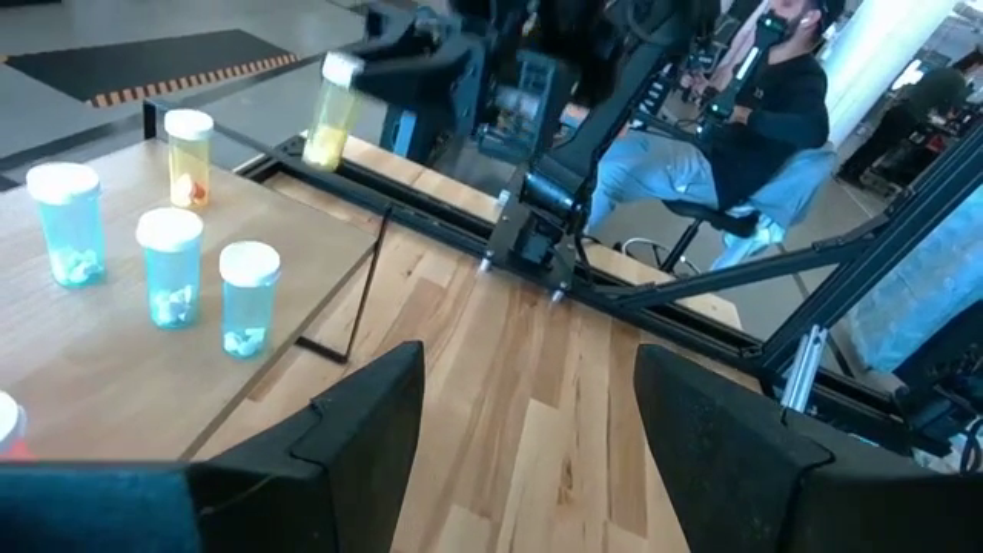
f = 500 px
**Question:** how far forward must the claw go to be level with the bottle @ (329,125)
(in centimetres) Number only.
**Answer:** 21.4

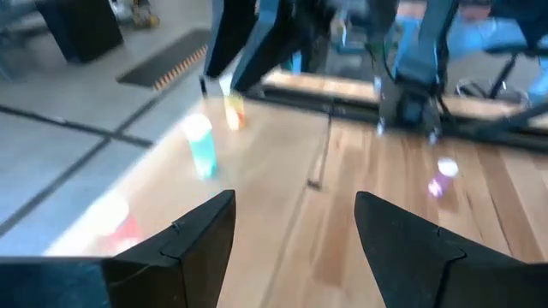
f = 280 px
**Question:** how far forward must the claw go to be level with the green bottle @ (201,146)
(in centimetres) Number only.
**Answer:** 16.9

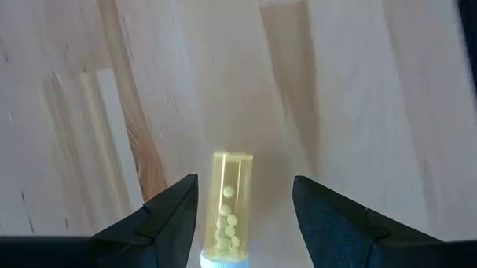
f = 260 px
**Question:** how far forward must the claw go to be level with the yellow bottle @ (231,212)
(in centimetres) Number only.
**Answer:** 2.5

